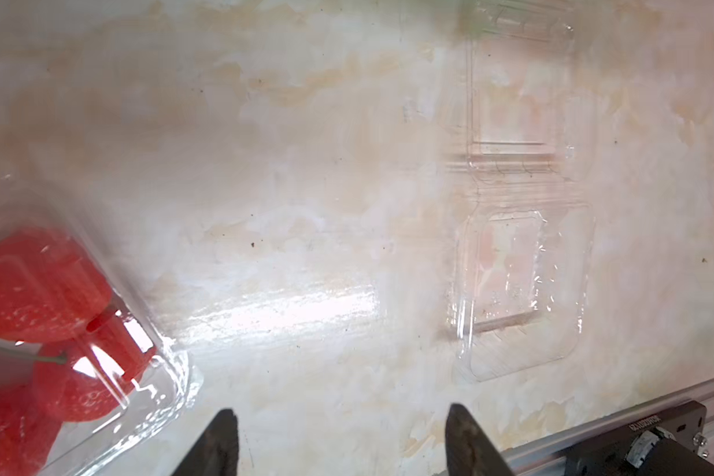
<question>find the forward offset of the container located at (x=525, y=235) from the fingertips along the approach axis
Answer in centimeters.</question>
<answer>16.9 centimeters</answer>
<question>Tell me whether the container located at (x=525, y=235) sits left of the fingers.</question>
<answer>no</answer>
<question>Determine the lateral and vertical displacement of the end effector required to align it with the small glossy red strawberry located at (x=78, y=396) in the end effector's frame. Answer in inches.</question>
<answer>3.7 inches to the left and 1.3 inches down</answer>
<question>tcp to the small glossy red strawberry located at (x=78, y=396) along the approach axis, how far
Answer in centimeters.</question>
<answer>3.3 centimeters</answer>
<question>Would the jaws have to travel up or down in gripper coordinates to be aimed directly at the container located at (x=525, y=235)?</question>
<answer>down</answer>
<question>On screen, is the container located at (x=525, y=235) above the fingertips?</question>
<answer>yes</answer>
